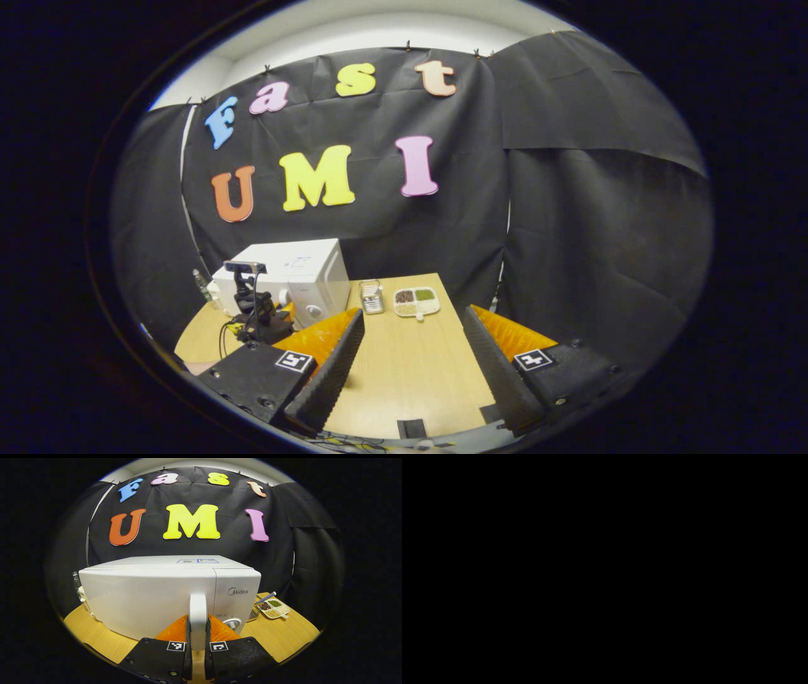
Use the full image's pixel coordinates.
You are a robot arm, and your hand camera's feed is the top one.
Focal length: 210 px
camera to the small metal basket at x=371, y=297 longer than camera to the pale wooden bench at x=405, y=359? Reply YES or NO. YES
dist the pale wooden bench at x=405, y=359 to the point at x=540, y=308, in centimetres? around 75.5 cm
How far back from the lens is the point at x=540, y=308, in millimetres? around 782 mm
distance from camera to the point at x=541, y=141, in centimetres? around 60.8 cm
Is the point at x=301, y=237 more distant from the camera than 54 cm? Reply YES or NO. YES
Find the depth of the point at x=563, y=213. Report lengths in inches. around 24.3 in
